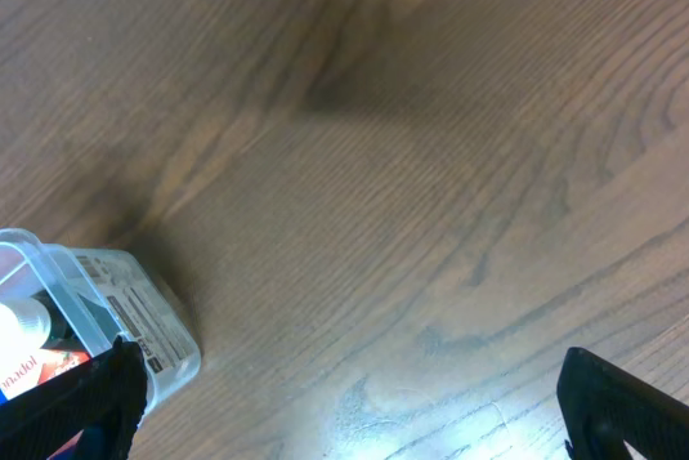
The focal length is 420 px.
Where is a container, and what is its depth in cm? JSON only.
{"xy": [99, 286], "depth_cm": 24.6}
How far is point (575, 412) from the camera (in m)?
0.090
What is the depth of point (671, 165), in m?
0.270
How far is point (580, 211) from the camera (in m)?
0.276
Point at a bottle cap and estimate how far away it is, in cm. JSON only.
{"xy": [8, 325], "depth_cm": 19.9}
